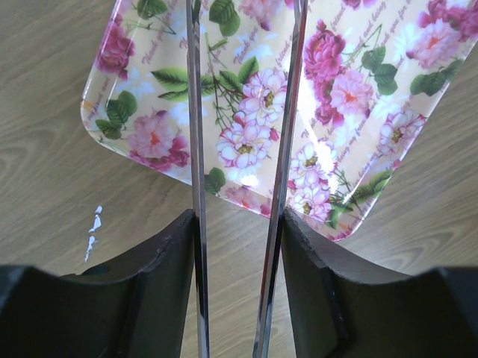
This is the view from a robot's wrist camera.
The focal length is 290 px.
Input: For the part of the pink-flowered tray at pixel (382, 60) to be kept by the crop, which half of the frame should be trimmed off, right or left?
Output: left
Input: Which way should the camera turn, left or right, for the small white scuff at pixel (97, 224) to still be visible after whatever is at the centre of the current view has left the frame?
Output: left
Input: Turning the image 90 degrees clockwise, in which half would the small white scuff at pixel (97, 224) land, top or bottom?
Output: top
